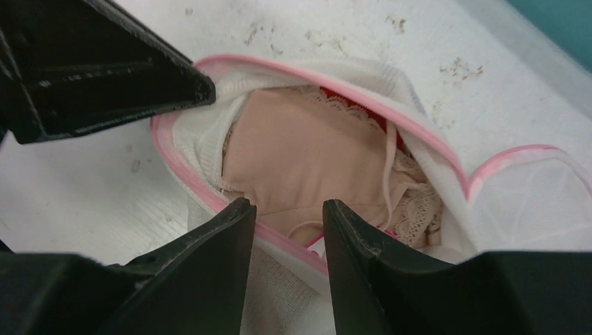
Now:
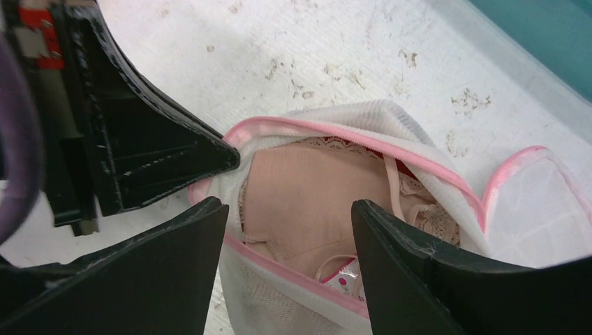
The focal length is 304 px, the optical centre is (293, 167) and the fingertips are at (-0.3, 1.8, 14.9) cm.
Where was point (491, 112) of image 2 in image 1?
[482, 83]
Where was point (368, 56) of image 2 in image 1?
[354, 22]
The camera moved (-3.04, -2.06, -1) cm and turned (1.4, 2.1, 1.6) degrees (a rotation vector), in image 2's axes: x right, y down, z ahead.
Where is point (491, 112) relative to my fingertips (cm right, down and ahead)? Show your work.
Same point in image 1: (482, 83)
Lens distortion: small
Corrected for the turn = (482, 83) rotated by (-1.4, -2.1, -1.6) degrees = (464, 88)
Disparity in x = 464 - 491 = -27 px
Pixels from centre = 464 - 293 = 171 px
Depth = (focal length × move right - pixels from centre × move ahead) / disparity = (304 × (-3.04) - 171 × (-1)) / (-27) = (-924.16 - (-171)) / (-27) = -753.16 / (-27) = 27.9 cm
Right of the camera = (x - centre x) × depth / focal length = (491 - 293) × 27.9 / 304 = 18.2 cm
Down from the camera = (y - centre y) × depth / focal length = (112 - 167) × 27.9 / 304 = -5.0 cm
From the fingertips = (right, down, depth) - fingertips = (18.2, -5.0, 27.9) - (-0.3, 1.8, 14.9) = (18.5, -6.8, 13.0) cm
Between the fingers? no
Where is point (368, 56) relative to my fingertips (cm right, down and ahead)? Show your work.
Same point in image 1: (354, 22)
Lens distortion: small
Corrected for the turn = (354, 22) rotated by (-1.4, -2.1, -1.6) degrees = (338, 30)
Disparity in x = 338 - 368 = -30 px
Pixels from centre = 338 - 293 = 45 px
Depth = (focal length × move right - pixels from centre × move ahead) / disparity = (304 × (-3.04) - 45 × (-1)) / (-30) = (-924.16 - (-45)) / (-30) = -879.16 / (-30) = 29.3 cm
Right of the camera = (x - centre x) × depth / focal length = (368 - 293) × 29.3 / 304 = 7.2 cm
Down from the camera = (y - centre y) × depth / focal length = (56 - 167) × 29.3 / 304 = -10.7 cm
From the fingertips = (right, down, depth) - fingertips = (7.2, -10.7, 29.3) - (-0.3, 1.8, 14.9) = (7.5, -12.5, 14.4) cm
Between the fingers? no
